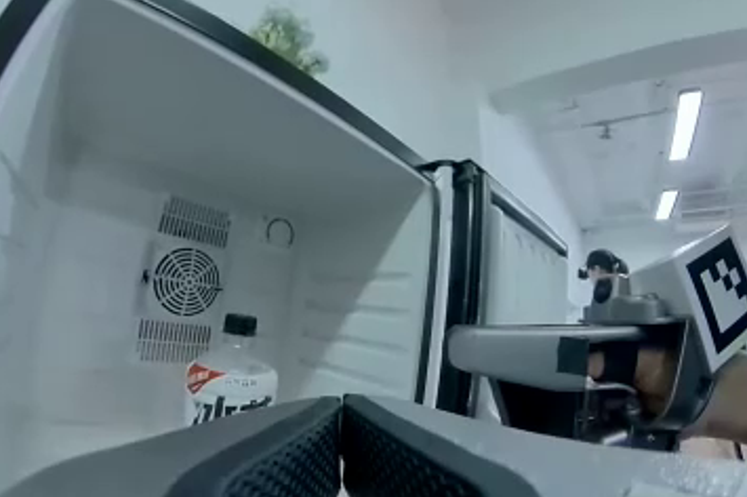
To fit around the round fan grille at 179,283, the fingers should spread 3.3 inches.
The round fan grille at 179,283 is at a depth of 13.8 inches.
